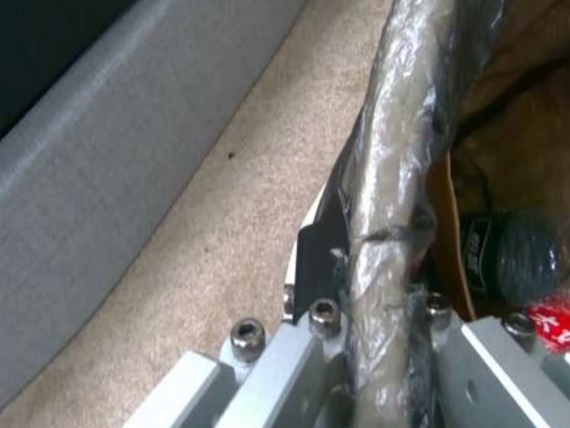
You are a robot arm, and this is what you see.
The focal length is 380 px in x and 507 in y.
(1) What's the range from the camera to the surface at (125, 346) (cm)?
Solution: 43.9
(2) How far from the camera would you say the surface at (79, 22) is (cm)?
Solution: 37.3
(3) distance camera the surface at (290, 25)
I need it in cm.
Solution: 61.4
(4) How far into the scene is the surface at (25, 232), counting from the camera (cm)?
Solution: 37.4
(5) is the surface at (3, 311) further away than 83 centimetres from cam
Solution: nope
(6) Say the depth of the surface at (109, 299). I need it in cm.
Solution: 47.7
